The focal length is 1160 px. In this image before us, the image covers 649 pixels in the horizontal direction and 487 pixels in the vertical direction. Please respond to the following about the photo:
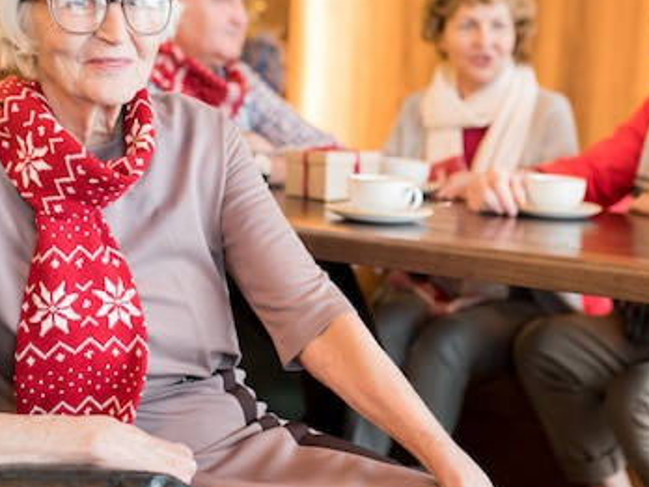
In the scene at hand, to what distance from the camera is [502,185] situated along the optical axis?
207 centimetres

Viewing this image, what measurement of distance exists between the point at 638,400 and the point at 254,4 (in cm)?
318

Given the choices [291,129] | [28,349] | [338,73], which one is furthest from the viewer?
[338,73]

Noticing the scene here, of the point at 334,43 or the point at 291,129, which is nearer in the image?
the point at 291,129

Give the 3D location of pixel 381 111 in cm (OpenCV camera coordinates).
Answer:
(25, -58, 506)

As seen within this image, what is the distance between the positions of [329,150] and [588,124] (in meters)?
2.47

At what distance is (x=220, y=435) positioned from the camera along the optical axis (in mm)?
1417

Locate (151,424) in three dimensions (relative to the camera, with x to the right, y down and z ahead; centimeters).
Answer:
(-21, 22, 142)

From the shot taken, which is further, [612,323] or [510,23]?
[510,23]

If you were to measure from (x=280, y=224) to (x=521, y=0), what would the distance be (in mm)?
1831

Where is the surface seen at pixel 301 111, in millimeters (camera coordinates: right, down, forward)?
(-104, -597, 5240)

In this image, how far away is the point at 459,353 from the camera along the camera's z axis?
7.92ft

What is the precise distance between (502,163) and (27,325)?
185 centimetres

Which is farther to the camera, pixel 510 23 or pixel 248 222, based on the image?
pixel 510 23

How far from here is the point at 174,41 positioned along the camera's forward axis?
2849 mm

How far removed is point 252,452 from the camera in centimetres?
138

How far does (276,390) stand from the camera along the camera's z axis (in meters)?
2.21

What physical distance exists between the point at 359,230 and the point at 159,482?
0.84 metres

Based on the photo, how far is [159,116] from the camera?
1522 mm

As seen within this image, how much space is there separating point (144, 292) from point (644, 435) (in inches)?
40.8

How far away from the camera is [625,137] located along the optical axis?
8.09 feet

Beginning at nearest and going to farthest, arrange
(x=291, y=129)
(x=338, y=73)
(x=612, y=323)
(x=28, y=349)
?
(x=28, y=349) → (x=612, y=323) → (x=291, y=129) → (x=338, y=73)

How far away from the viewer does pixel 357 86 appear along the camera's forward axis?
5119mm
